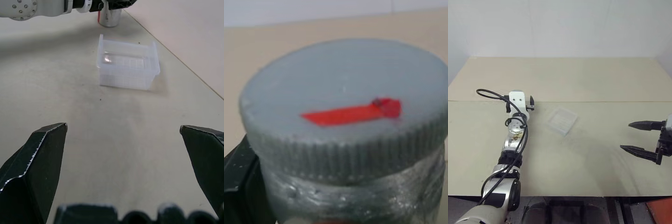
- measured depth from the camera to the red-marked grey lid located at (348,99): 5.7 cm
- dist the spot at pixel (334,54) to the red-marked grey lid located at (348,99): 1.7 cm
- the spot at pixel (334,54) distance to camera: 6.8 cm
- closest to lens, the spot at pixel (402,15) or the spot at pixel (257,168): The spot at pixel (257,168)
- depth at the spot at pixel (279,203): 6.3 cm
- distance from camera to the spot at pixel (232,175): 6.5 cm
